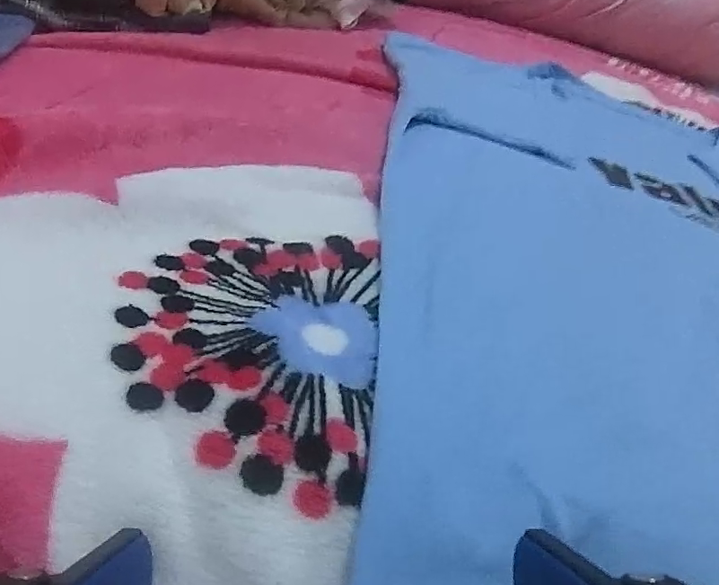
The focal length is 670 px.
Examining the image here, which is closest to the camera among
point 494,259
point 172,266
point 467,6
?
point 172,266

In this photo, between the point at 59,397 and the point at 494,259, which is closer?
the point at 59,397

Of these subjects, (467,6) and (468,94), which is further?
(467,6)

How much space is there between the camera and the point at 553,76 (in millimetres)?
577

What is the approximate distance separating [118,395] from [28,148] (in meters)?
0.133

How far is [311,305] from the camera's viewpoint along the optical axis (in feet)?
0.726

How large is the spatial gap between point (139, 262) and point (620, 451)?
0.551 feet

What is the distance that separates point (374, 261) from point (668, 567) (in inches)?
6.02

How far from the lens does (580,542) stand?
170 millimetres

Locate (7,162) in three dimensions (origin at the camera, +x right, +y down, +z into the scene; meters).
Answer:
(-0.136, -0.055, 0.234)

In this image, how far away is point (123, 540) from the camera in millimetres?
122

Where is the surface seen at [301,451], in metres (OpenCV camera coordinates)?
(-0.015, 0.041, 0.170)

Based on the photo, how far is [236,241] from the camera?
244 millimetres

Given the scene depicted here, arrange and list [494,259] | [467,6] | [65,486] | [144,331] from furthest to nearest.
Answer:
1. [467,6]
2. [494,259]
3. [144,331]
4. [65,486]

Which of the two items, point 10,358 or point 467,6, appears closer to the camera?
point 10,358

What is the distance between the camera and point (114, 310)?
191 mm

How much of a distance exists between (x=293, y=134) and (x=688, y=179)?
0.321 meters

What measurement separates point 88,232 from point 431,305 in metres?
0.121

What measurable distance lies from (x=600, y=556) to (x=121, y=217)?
0.629ft

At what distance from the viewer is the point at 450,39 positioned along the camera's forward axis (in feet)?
2.085

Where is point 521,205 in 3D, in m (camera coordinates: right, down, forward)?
(0.079, -0.044, 0.323)

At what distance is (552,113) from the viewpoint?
50.2cm

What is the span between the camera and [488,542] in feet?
0.540
